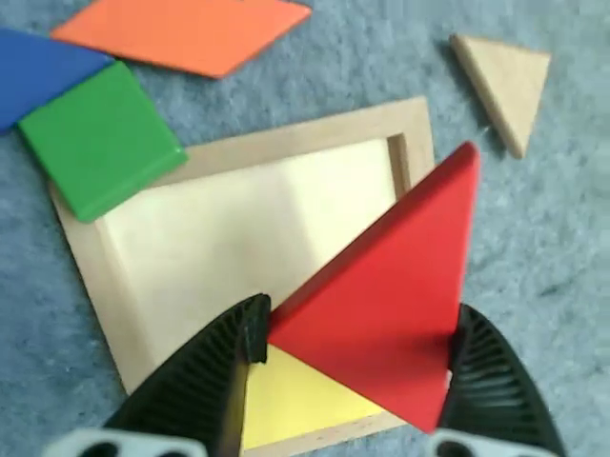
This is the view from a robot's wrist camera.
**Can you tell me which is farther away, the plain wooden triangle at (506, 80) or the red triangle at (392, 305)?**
the plain wooden triangle

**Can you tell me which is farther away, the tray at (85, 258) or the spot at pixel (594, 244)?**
the spot at pixel (594, 244)

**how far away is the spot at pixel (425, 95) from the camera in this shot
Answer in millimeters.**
147 mm

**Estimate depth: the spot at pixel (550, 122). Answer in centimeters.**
15.7 cm

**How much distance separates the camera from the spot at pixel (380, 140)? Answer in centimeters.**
14.5 cm

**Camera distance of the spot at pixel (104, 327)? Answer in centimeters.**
14.6 cm

